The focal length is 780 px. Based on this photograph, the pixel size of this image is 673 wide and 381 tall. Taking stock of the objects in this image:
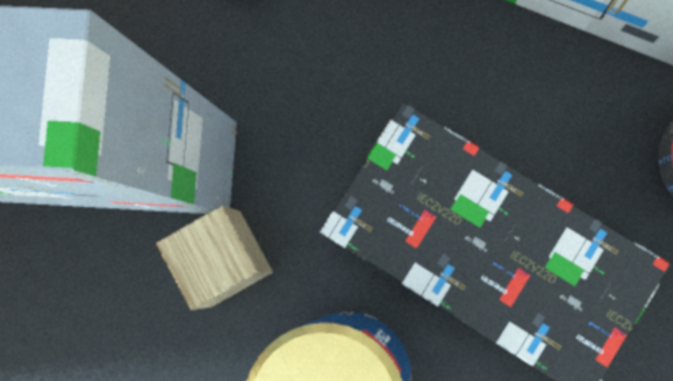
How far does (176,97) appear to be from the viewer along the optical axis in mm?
371

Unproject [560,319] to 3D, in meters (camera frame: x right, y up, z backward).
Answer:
(0.120, -0.069, -0.410)

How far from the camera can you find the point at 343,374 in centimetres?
34.9

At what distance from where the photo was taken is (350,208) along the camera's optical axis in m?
0.430

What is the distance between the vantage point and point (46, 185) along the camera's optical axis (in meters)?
0.346

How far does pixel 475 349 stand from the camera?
17.73 inches

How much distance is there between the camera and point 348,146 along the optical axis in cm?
47.2

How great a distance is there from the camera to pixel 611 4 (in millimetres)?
410

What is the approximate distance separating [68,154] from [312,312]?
22.2cm

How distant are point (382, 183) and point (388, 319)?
0.279 ft

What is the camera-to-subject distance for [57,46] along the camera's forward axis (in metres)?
0.278

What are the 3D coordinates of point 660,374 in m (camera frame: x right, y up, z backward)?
(0.186, -0.106, -0.436)
